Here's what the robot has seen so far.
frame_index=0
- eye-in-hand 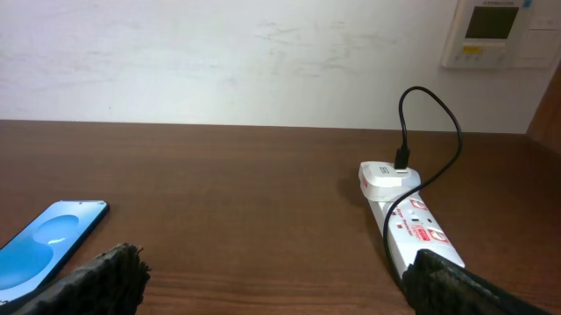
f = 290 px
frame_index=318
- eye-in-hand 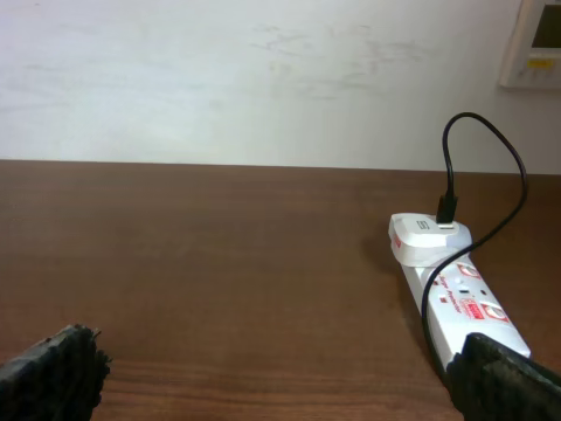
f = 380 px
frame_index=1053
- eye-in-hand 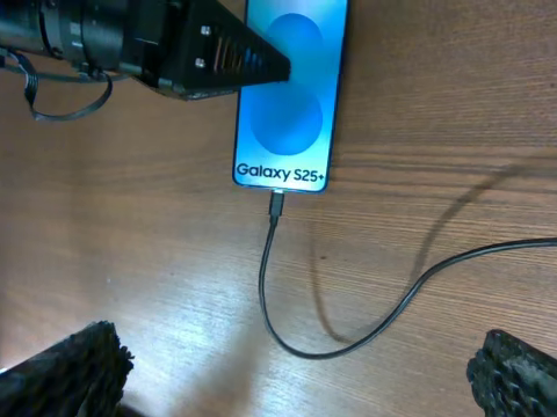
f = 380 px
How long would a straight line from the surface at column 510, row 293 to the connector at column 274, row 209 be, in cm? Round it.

19

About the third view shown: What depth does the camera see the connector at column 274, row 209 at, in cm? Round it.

33

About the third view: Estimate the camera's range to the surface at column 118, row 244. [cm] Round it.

51

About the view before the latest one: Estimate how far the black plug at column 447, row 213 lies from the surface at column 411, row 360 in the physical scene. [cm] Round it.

14

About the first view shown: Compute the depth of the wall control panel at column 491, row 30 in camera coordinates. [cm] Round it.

52

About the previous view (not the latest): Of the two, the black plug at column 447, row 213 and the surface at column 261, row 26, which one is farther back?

surface at column 261, row 26

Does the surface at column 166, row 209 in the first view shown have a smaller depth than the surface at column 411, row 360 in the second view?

no

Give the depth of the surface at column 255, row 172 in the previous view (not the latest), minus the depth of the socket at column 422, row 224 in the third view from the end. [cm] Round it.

28

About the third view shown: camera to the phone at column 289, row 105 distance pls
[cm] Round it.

30

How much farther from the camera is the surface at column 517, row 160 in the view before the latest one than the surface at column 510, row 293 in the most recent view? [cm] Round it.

38

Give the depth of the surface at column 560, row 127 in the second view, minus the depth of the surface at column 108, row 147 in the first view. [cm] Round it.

8

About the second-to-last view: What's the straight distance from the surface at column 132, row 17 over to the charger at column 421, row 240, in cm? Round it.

48

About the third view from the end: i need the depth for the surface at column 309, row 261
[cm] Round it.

31

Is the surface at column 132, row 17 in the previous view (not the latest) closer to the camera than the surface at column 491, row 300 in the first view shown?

no

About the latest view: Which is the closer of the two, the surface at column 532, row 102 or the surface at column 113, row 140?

surface at column 532, row 102

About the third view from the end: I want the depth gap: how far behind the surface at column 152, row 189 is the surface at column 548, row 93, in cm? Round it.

18

